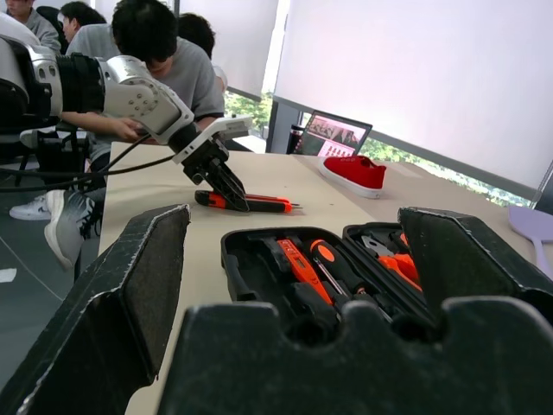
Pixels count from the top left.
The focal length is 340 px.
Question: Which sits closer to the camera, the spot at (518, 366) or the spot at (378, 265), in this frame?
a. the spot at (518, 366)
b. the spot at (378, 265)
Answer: a

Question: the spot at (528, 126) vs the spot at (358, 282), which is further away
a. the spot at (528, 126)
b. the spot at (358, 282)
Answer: a

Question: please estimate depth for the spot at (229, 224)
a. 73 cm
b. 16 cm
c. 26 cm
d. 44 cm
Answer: d

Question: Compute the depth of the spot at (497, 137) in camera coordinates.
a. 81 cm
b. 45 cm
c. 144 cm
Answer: a

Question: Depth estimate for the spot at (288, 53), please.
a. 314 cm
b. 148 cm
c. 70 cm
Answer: b

